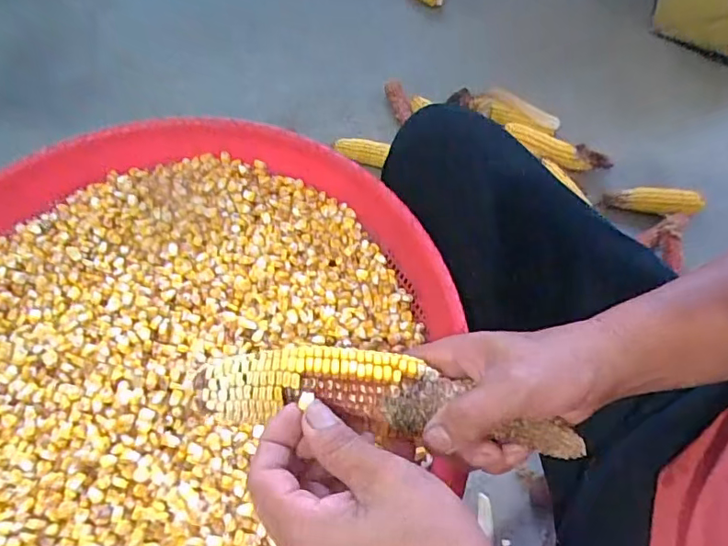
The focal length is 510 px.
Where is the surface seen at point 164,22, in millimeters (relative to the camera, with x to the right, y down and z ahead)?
(-570, -714, 1460)

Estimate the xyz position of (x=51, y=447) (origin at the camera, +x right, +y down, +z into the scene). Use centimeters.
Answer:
(-22.3, 12.4, 36.6)

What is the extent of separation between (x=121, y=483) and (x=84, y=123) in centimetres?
145.2

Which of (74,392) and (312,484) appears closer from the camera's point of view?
(312,484)

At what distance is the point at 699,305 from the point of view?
0.956ft

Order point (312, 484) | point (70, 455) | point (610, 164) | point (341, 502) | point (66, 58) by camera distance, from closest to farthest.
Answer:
point (341, 502), point (312, 484), point (70, 455), point (610, 164), point (66, 58)

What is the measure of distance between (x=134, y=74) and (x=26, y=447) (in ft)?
4.599

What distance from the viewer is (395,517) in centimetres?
21.7

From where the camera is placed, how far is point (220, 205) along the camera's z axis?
46.3 centimetres

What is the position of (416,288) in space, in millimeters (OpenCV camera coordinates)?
(44, 13, 424)

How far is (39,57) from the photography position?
4.415 ft

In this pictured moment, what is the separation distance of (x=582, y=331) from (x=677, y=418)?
11.5 centimetres

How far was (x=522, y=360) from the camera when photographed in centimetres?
28.1

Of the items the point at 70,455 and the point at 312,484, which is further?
the point at 70,455

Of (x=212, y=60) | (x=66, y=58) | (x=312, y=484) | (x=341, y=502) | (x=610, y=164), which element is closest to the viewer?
(x=341, y=502)

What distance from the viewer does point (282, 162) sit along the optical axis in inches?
18.60

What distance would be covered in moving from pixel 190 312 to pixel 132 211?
118 millimetres

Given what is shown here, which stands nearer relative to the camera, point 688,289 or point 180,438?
point 688,289

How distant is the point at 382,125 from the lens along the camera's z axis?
1091mm

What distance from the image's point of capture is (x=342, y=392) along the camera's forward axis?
0.946 ft

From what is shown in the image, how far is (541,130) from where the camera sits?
1.016 meters

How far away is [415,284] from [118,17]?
4.433 feet

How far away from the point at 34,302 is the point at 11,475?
142 millimetres
